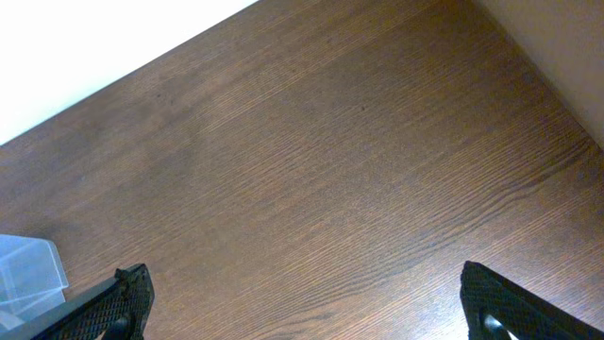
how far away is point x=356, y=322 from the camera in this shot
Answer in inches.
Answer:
13.5
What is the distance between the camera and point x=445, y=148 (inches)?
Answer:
14.8
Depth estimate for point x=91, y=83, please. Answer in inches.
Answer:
17.0
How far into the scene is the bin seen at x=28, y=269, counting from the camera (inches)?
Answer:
15.2
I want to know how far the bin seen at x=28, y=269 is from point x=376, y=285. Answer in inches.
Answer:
17.0
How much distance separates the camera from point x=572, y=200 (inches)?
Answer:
13.7
